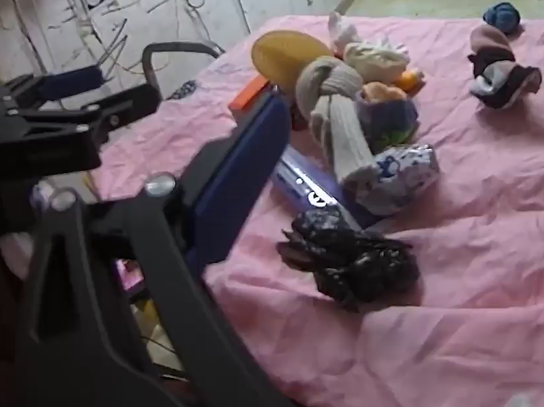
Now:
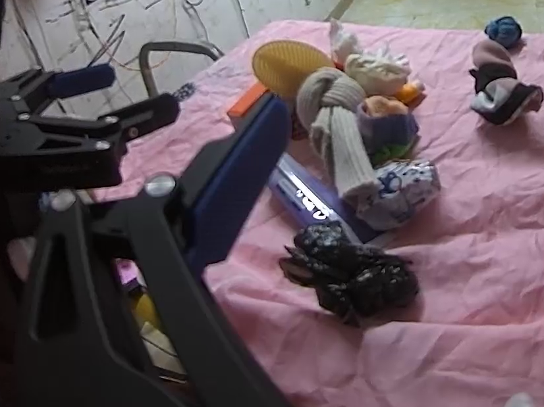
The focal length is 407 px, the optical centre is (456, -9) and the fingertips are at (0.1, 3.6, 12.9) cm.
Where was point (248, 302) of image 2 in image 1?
[247, 290]
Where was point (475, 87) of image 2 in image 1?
[473, 72]
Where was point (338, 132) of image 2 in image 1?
[336, 119]
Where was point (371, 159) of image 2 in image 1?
[370, 145]
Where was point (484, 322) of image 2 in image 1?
[485, 305]
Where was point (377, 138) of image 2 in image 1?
[375, 124]
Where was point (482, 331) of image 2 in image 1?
[483, 314]
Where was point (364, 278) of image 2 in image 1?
[362, 261]
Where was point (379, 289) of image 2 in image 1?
[378, 273]
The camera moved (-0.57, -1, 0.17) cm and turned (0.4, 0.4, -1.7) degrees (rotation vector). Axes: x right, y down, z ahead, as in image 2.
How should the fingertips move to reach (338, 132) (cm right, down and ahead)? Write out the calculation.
In image 1: (336, 119)
Lens distortion: too large to triangulate
Depth ≈ 27.0 cm
Right of the camera ≈ -8.5 cm
Down from the camera ≈ 10.2 cm
Offset = (right, down, depth) − fingertips = (-8.5, 10.2, 27.0) − (0.1, 3.6, 12.9) = (-8.6, 6.6, 14.1) cm
Between the fingers? no
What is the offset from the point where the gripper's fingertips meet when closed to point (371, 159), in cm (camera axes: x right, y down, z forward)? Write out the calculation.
In image 1: (370, 145)
Lens distortion: too large to triangulate
Depth ≈ 27.7 cm
Right of the camera ≈ -6.2 cm
Down from the camera ≈ 12.5 cm
Offset = (right, down, depth) − fingertips = (-6.2, 12.5, 27.7) − (0.1, 3.6, 12.9) = (-6.3, 8.9, 14.8) cm
Between the fingers? no
